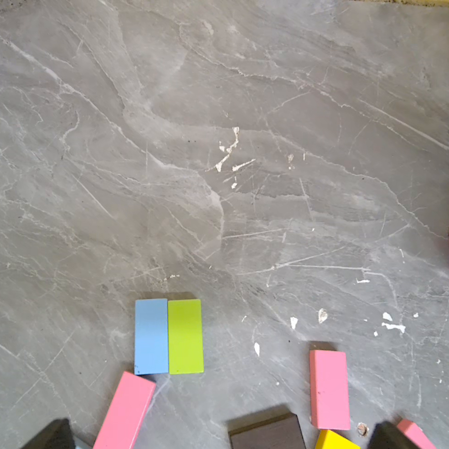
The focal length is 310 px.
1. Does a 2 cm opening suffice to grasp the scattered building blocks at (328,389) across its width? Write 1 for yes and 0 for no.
0
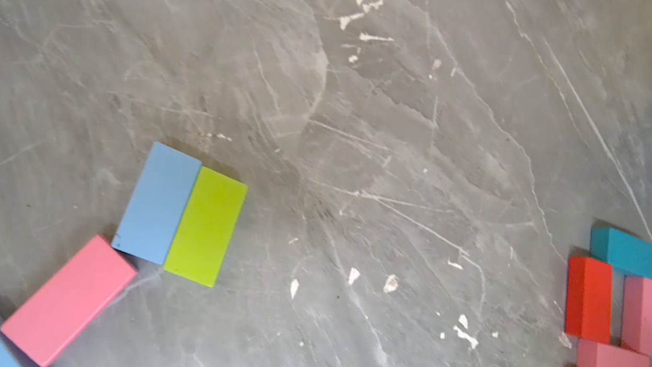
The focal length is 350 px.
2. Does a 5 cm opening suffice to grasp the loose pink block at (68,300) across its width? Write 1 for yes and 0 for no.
1
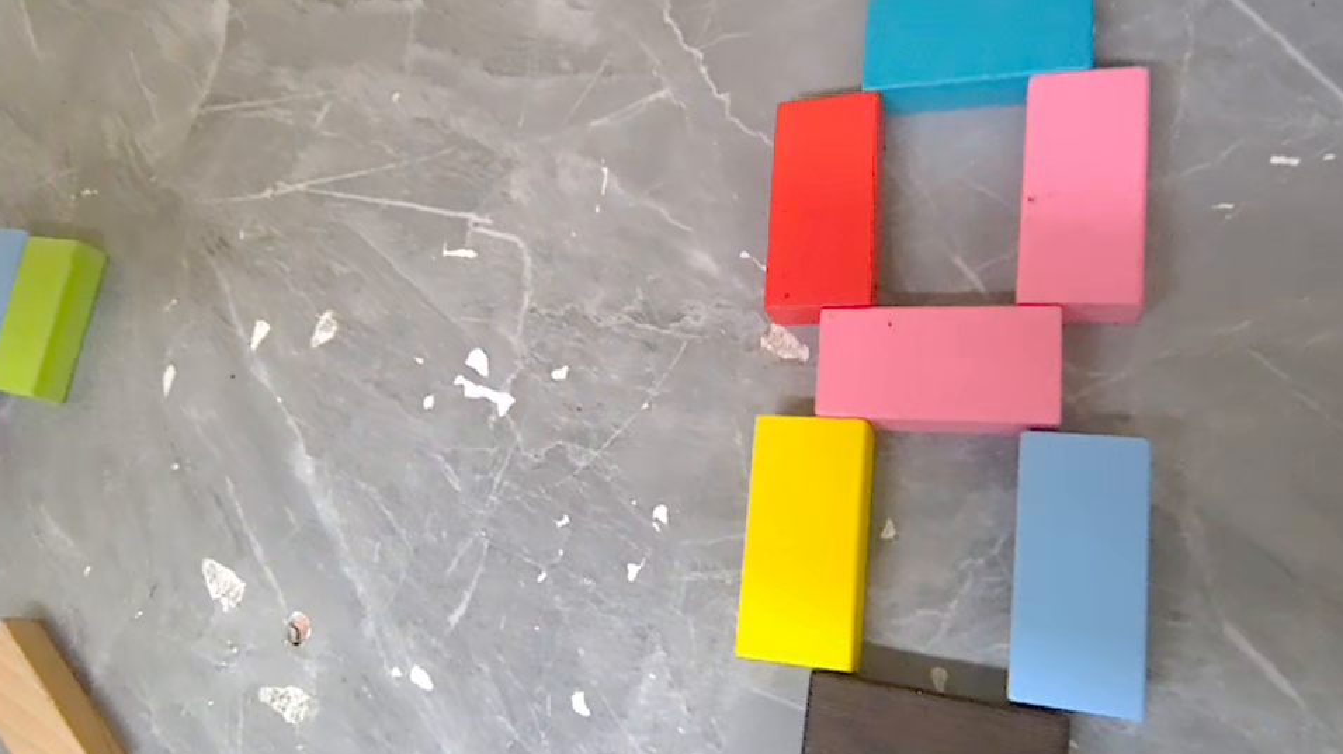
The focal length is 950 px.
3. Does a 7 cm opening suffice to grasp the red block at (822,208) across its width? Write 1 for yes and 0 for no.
1
